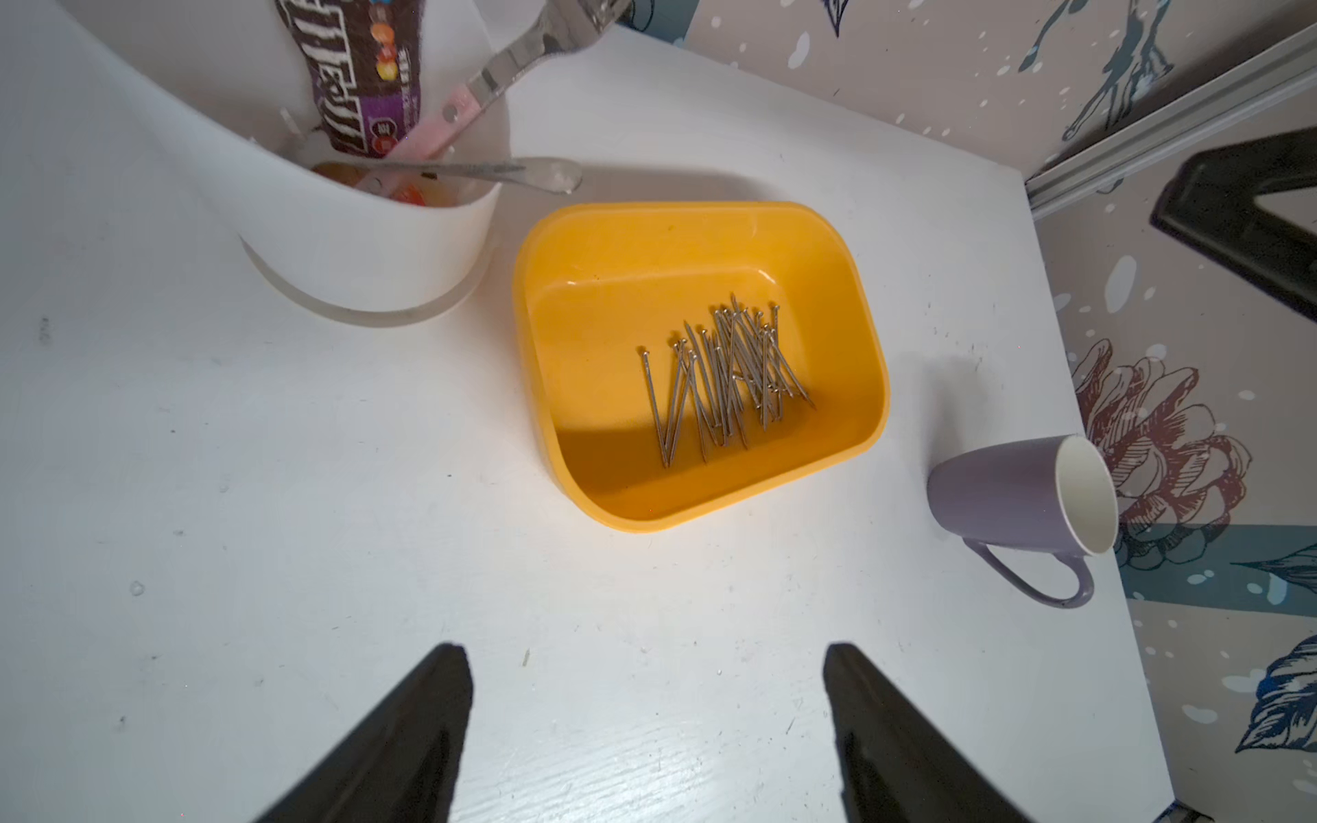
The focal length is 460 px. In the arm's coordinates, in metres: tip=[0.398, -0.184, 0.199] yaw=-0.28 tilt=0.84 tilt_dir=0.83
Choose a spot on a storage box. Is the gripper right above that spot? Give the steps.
Storage box: at (612, 320)
Where the gripper would land: (504, 584)
Gap right in the image ~ 0.058 m
Gap up in the image ~ 0.154 m
Image right, in the arm's axes = (cos(yaw), sin(yaw)) = (cos(-0.28), sin(-0.28)) = (0.961, -0.276)
Image up, in the arm's axes = (-sin(yaw), cos(yaw)) = (0.276, 0.961)
Move = gap right * image right + gap up * image up = 0.058 * (0.961, -0.276) + 0.154 * (0.276, 0.961) = (0.098, 0.132) m
New position = tip + move = (0.398, -0.184) + (0.098, 0.132) = (0.496, -0.052) m
Length of the move = sqrt(0.098**2 + 0.132**2) = 0.164 m
Lined up (within 0.02 m)? 0.164 >= 0.02, so no
